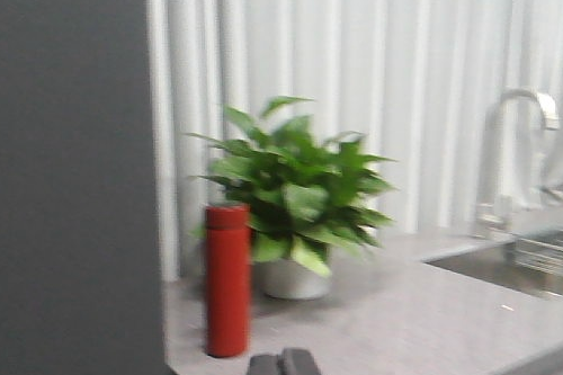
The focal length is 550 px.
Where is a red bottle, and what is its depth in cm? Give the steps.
Location: (226, 279)
Endpoints: (227, 205), (227, 357)
Apparent size = 357 − 205 = 152 px
Actual size ≈ 22.7 cm
Depth = focal length × actual size ÷ apparent size = 550 × 22.7 ÷ 152 = 82.1 cm
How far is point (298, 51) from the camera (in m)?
1.16
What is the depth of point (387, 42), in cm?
128.5
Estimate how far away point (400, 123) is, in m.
1.34
